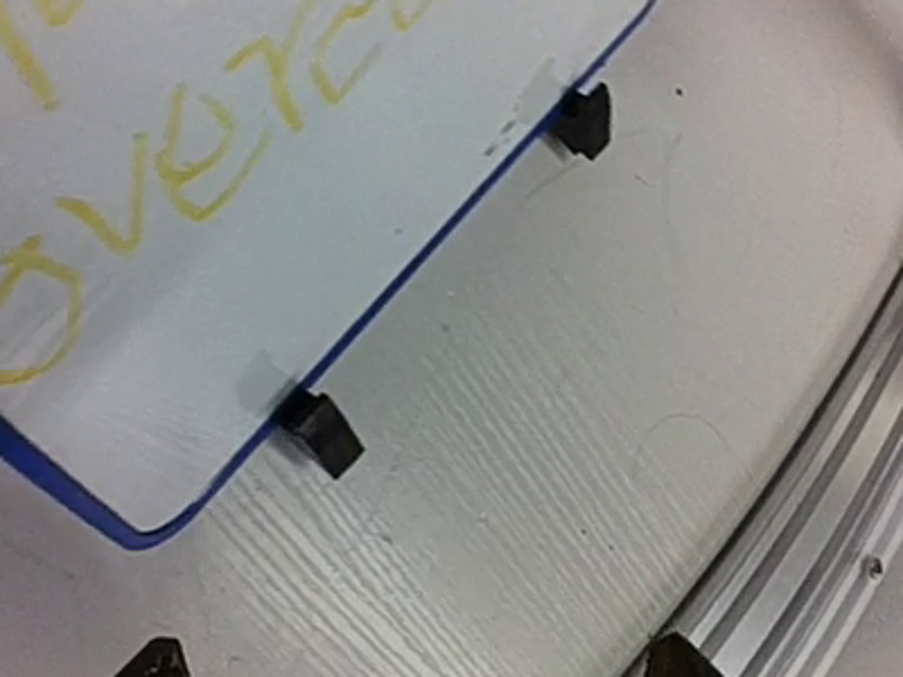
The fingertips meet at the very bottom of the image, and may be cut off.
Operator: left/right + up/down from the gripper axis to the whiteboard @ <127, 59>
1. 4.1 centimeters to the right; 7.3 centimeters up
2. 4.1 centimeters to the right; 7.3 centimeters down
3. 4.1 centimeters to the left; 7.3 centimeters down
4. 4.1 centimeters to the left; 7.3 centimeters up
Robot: 4
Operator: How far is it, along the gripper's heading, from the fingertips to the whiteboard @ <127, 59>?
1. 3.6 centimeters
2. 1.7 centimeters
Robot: 1
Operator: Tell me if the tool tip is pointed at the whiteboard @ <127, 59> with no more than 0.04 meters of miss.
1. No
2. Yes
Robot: 1
